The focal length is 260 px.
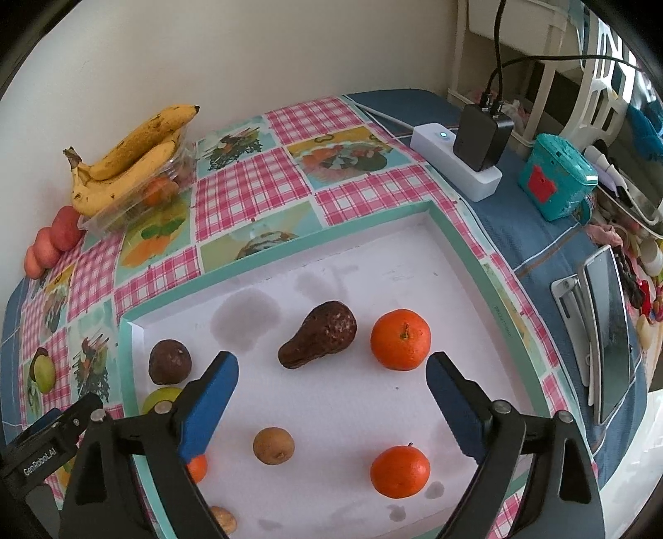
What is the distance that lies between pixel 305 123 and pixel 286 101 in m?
0.09

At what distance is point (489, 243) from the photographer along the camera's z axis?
205 mm

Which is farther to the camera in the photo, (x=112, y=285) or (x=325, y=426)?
(x=112, y=285)

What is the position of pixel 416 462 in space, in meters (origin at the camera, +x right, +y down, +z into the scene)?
(0.048, 0.100, 0.112)

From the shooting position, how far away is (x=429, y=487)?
0.406 feet

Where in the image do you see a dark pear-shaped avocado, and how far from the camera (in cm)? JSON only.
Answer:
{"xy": [318, 335], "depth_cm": 15.2}

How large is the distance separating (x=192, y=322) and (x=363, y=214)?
17.8 cm

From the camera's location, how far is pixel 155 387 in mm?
167

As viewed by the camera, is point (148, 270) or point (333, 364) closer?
point (333, 364)

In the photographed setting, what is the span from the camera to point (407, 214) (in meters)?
0.20

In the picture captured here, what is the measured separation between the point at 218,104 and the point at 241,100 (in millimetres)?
39

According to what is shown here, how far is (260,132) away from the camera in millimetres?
319

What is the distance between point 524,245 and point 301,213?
0.742 ft

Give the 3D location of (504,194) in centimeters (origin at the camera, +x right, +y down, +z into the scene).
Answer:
(20.5, -10.7, 23.5)

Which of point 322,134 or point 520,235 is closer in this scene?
point 520,235

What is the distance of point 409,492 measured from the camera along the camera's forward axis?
105 millimetres

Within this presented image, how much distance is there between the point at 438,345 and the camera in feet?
0.55

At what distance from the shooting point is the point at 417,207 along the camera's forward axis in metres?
0.19

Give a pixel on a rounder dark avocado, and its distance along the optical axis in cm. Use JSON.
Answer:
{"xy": [169, 362], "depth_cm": 15.0}

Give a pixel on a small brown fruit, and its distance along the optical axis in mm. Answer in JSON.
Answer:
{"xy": [273, 446], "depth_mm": 128}
